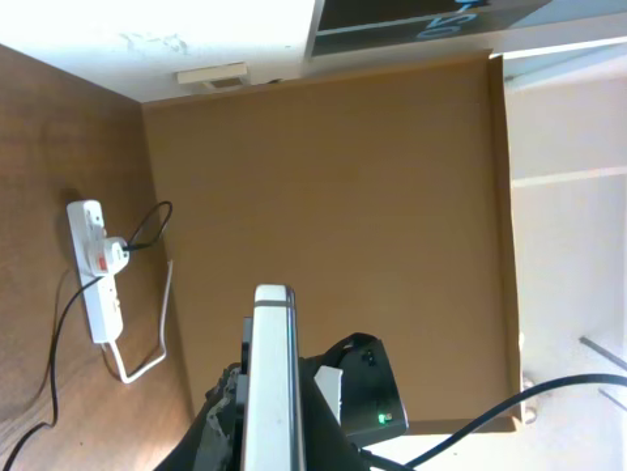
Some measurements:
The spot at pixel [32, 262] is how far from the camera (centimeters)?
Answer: Approximately 46.1 centimeters.
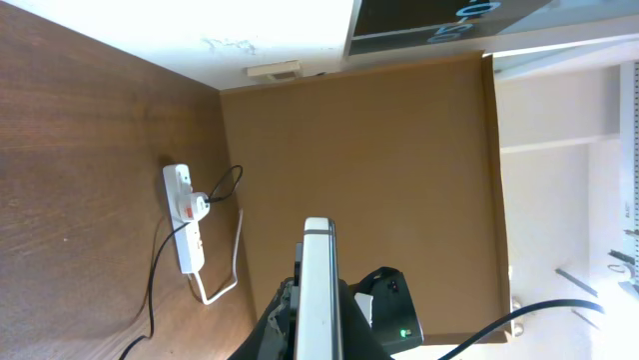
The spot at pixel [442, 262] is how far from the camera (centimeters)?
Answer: Approximately 97.2 centimeters.
